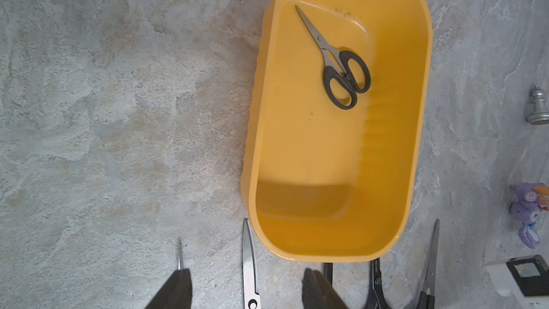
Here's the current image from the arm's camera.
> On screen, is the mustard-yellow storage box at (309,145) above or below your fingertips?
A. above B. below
A
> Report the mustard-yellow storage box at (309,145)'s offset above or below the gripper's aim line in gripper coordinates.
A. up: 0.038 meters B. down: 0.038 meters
B
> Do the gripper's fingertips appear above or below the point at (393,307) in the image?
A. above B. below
A
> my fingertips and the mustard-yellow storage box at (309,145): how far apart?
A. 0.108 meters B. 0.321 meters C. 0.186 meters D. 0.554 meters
C
